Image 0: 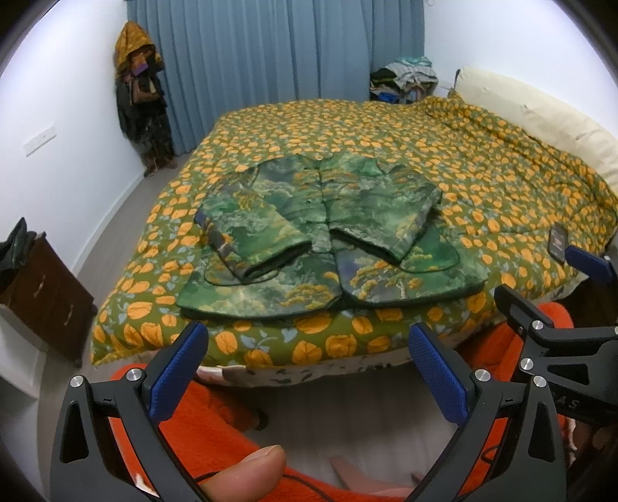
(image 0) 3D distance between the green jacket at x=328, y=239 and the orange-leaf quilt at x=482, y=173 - 78.3 cm
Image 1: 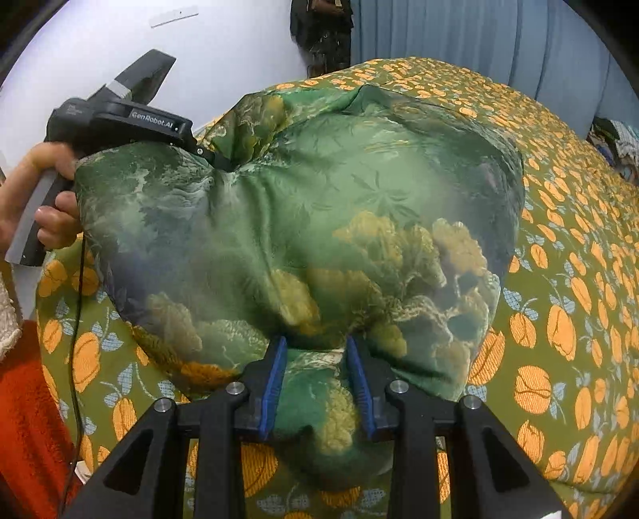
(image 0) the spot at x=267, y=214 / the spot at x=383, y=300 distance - 29.7 cm
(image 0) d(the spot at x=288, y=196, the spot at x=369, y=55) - 232.0 cm
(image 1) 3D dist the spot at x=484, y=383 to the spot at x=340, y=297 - 11.3 cm
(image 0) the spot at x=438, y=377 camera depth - 7.9 cm
